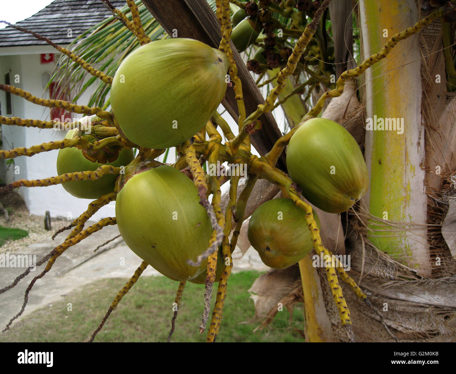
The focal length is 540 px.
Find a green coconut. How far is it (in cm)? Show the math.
Pixel: (163, 221)
Endpoints: (140, 172), (192, 278)
Size in the image = sqrt((192 - 140)^2 + (278 - 172)^2) = 118 px
Real size: about 22.0 cm
Depth = focal length * real size / size in the image = 540 * 22.0 / 118 = 100.7 cm
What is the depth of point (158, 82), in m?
0.969
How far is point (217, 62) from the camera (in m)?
1.013
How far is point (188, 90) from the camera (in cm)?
98.2
